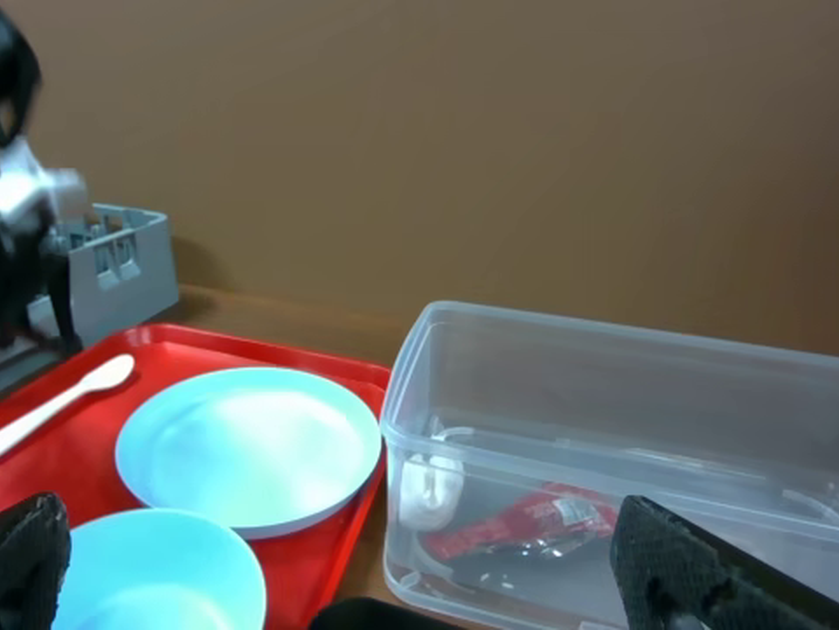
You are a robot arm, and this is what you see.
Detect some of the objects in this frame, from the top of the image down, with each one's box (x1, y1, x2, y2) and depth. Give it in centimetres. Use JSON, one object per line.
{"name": "white plastic object", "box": [115, 368, 381, 539], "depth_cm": 41.0}
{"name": "white plastic object", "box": [397, 427, 472, 532], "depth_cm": 30.4}
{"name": "red plastic package", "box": [423, 483, 617, 562], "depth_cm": 28.6}
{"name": "light blue bowl", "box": [52, 509, 267, 630], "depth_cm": 29.1}

